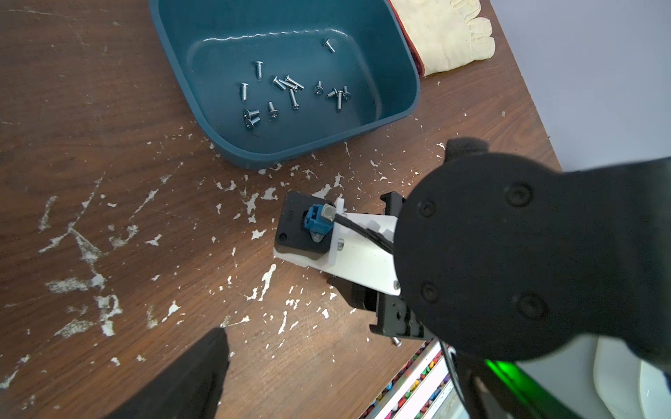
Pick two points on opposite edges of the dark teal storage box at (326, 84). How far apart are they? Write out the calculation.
Actual size ~ 23.9 cm
Edges: (180, 84), (419, 84)
Apparent size = 419 - 180 = 239 px
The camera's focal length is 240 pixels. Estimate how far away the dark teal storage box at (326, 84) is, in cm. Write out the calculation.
Depth = focal length * actual size / apparent size = 240 * 23.9 / 239 = 24.0 cm
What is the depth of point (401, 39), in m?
0.27
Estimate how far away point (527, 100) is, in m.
0.52
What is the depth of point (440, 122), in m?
0.38
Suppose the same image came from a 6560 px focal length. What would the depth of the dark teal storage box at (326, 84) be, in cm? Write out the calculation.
Depth = focal length * actual size / apparent size = 6560 * 23.9 / 239 = 656.0 cm
